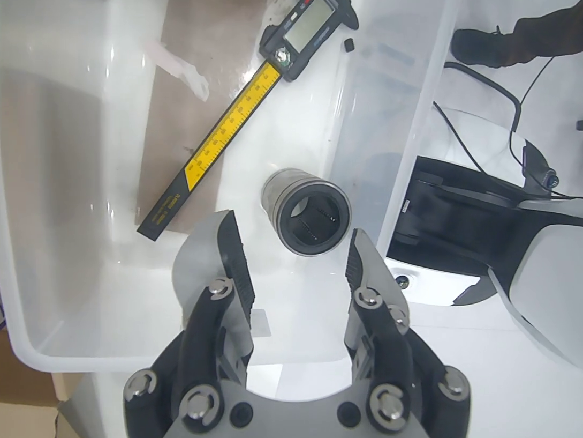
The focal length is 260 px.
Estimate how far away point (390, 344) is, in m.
0.076
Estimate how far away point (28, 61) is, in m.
0.153
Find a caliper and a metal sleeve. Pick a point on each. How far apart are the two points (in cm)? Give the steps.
Caliper: pixel (236, 115), depth ≈ 18.7 cm
Metal sleeve: pixel (306, 213), depth ≈ 17.5 cm
Gap across the image ≈ 8.9 cm
Depth gap = 18.7 - 17.5 = 1.2 cm
Distance = √(gap across the image² + depth gap²) = √(8.9² + 1.2²) = 9.0 cm
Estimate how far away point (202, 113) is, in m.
0.187
